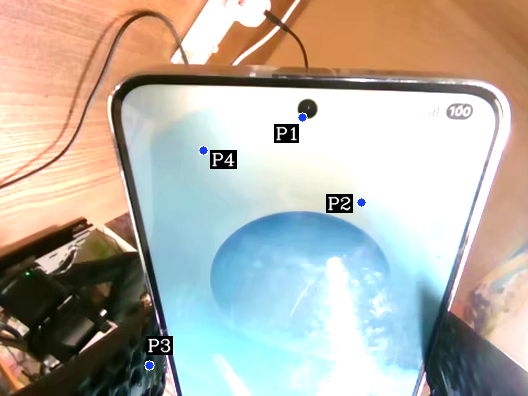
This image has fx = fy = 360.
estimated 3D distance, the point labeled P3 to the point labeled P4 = 5cm
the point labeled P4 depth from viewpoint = 7cm
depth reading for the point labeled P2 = 7cm
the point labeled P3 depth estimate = 8cm
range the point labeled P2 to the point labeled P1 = 2cm
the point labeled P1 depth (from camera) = 7cm
